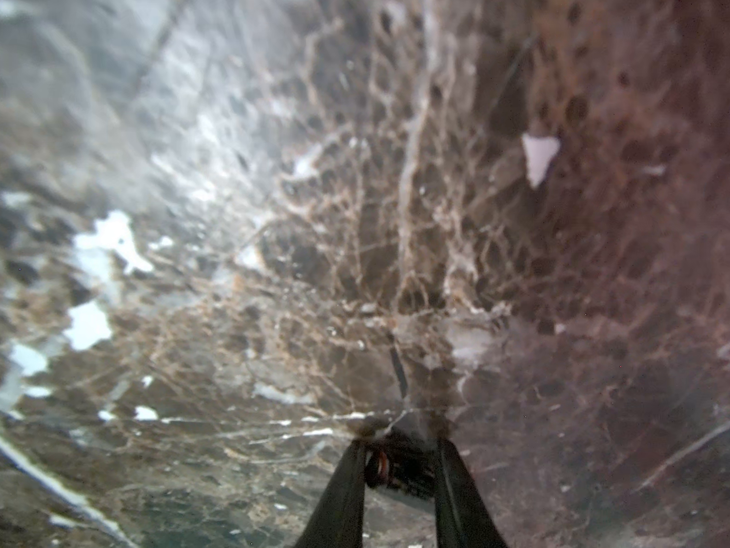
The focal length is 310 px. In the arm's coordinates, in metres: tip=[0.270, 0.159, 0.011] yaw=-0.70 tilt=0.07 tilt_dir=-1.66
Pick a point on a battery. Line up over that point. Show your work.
Battery: pixel (397, 468)
Going straight down, the gripper lands at: (394, 452)
Error right in the picture ≈ 0.001 m
Error up in the picture ≈ -0.008 m
Picture right, in the arm's axes = (cos(yaw), sin(yaw)) = (cos(-0.70), sin(-0.70)) = (0.765, -0.644)
Picture up, in the arm's axes = (-sin(yaw), cos(yaw)) = (0.644, 0.765)
Move = error right × picture right + error up × picture up = 0.001 × (0.765, -0.644) + (-0.008) × (0.644, 0.765) = (-0.004, -0.007) m
New position = tip + move = (0.270, 0.159) + (-0.004, -0.007) = (0.266, 0.152) m
Length of the move = √((-0.004)² + (-0.007)²) = 0.008 m
Lined up to begin with (within 0.02 m)? 0.008 < 0.02, so yes
